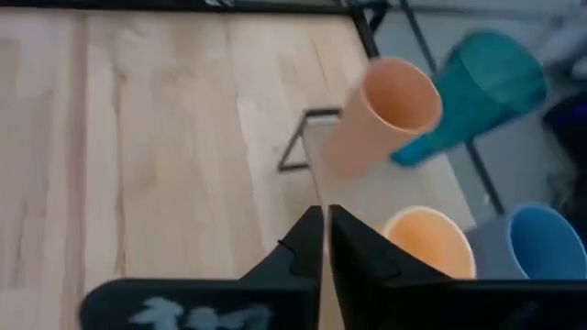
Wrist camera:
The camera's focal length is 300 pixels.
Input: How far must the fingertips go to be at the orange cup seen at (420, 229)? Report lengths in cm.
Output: 18.8 cm.
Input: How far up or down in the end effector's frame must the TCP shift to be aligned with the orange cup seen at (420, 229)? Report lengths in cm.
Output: 9.0 cm down.
